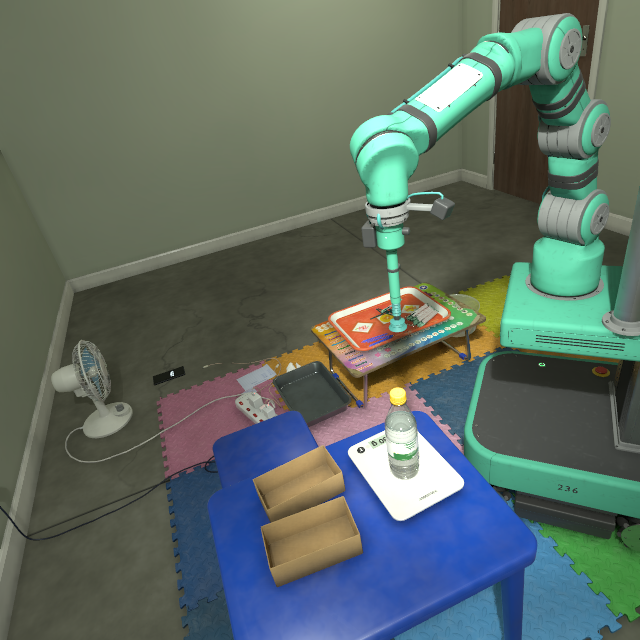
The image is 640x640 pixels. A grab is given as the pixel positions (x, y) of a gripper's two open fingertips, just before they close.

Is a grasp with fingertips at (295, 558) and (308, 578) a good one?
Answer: Yes

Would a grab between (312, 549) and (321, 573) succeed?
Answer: Yes

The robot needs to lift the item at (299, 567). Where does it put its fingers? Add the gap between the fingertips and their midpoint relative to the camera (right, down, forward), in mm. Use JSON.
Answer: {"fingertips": [[314, 549], [321, 572]], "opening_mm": 48, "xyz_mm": [-4, 437, 847]}

